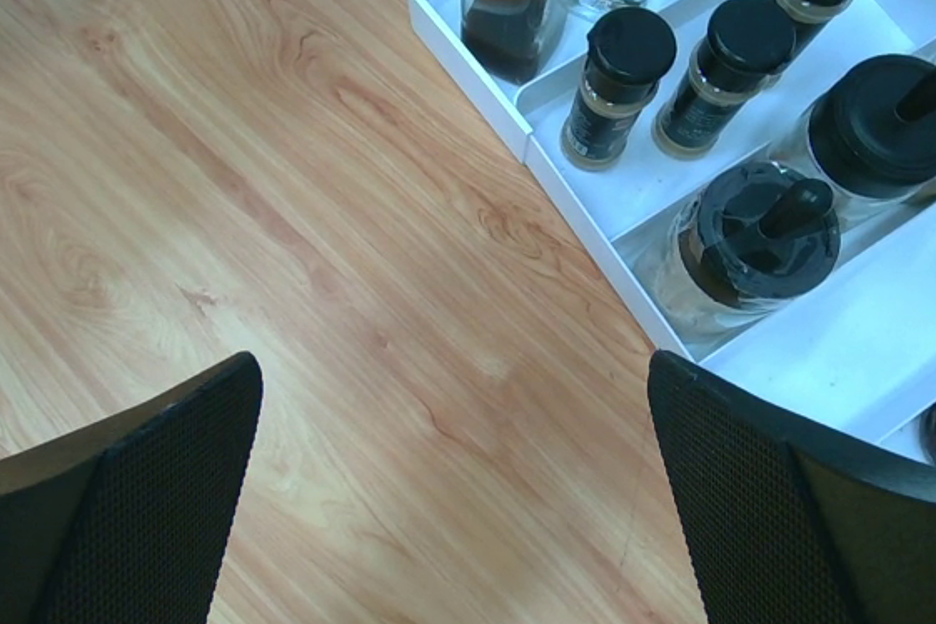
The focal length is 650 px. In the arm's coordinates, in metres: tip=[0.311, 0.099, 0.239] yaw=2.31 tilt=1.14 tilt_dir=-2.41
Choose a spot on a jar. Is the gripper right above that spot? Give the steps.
Jar: at (754, 242)
Spot straight below the gripper: (452, 431)
Gap right in the image: about 0.126 m
Gap up in the image: about 0.070 m
Image right, in the arm's axes = (cos(yaw), sin(yaw)) = (cos(2.31), sin(2.31)) = (-0.674, 0.739)
Image up, in the arm's axes = (-sin(yaw), cos(yaw)) = (-0.739, -0.674)
Move = gap right * image right + gap up * image up = 0.126 * (-0.674, 0.739) + 0.070 * (-0.739, -0.674) = (-0.137, 0.046) m
Target = tip + move = (0.311, 0.099) + (-0.137, 0.046) = (0.174, 0.145) m
Distance to move = sqrt((-0.137)^2 + 0.046^2) = 0.145 m
Lined up (within 0.02 m)? 0.145 >= 0.02, so no
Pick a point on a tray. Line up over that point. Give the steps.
Tray: at (903, 322)
Spot straight below the gripper: (452, 431)
Gap right in the image: about 0.262 m
Gap up in the image: about 0.060 m
Image right, in the arm's axes = (cos(yaw), sin(yaw)) = (cos(2.31), sin(2.31)) = (-0.674, 0.739)
Image up, in the arm's axes = (-sin(yaw), cos(yaw)) = (-0.739, -0.674)
Move = gap right * image right + gap up * image up = 0.262 * (-0.674, 0.739) + 0.060 * (-0.739, -0.674) = (-0.221, 0.153) m
Target = tip + move = (0.311, 0.099) + (-0.221, 0.153) = (0.090, 0.252) m
Distance to move = sqrt((-0.221)^2 + 0.153^2) = 0.269 m
Lined up already (within 0.02 m)? 0.269 >= 0.02, so no
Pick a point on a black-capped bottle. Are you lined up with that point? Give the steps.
Black-capped bottle: at (746, 45)
Spot straight below the gripper: (452, 431)
Gap right in the image: about 0.137 m
Gap up in the image: about 0.169 m
Image right, in the arm's axes = (cos(yaw), sin(yaw)) = (cos(2.31), sin(2.31)) = (-0.674, 0.739)
Image up, in the arm's axes = (-sin(yaw), cos(yaw)) = (-0.739, -0.674)
Move = gap right * image right + gap up * image up = 0.137 * (-0.674, 0.739) + 0.169 * (-0.739, -0.674) = (-0.217, -0.013) m
Target = tip + move = (0.311, 0.099) + (-0.217, -0.013) = (0.094, 0.086) m
Distance to move = sqrt((-0.217)^2 + (-0.013)^2) = 0.217 m
Lined up (within 0.02 m)? 0.217 >= 0.02, so no
